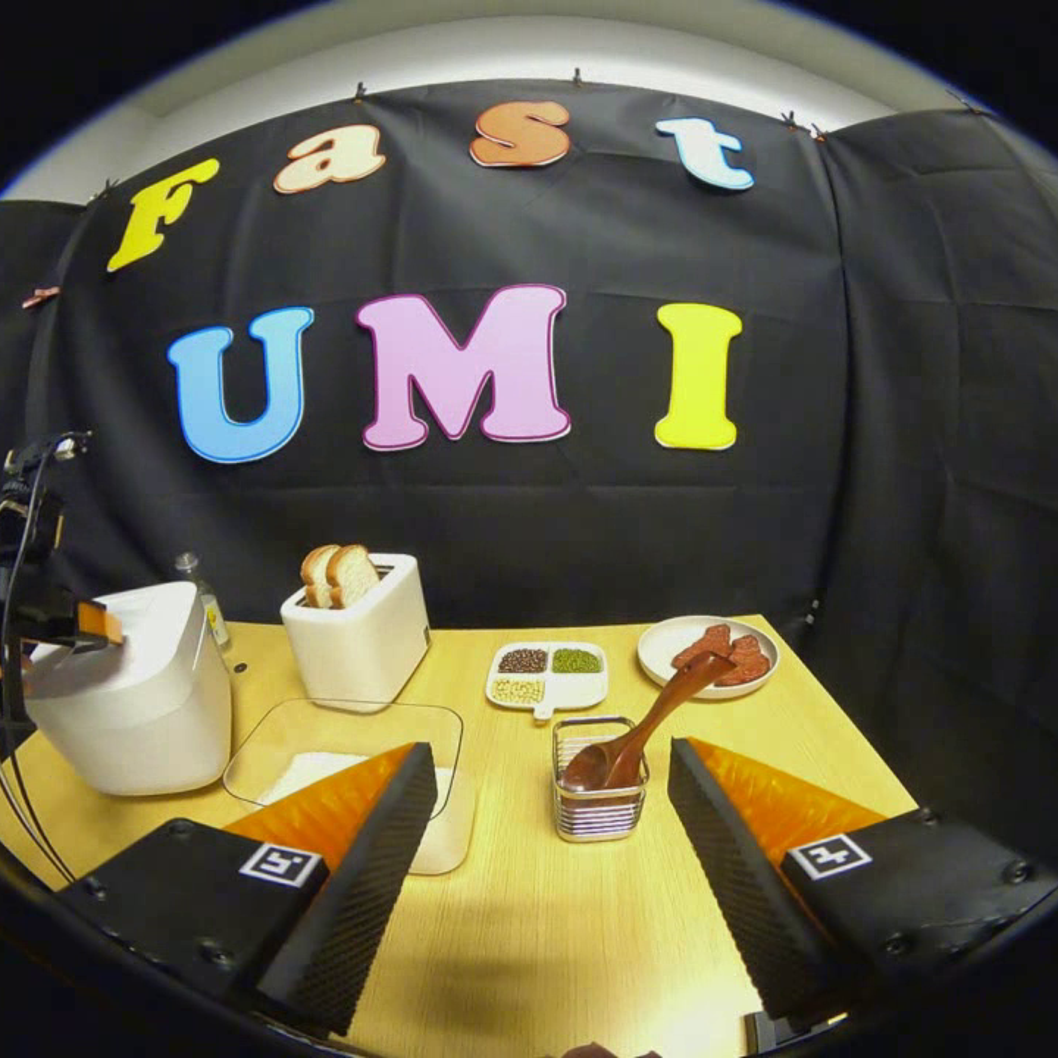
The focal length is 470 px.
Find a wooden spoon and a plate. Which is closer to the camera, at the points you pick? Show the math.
Wooden spoon: at (600, 769), depth ≈ 34.0 cm
Plate: at (541, 692), depth ≈ 56.4 cm
Comparison: 34.0 < 56.4
Answer: wooden spoon
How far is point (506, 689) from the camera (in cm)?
57.6
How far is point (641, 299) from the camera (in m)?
0.717
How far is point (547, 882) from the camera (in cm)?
28.8
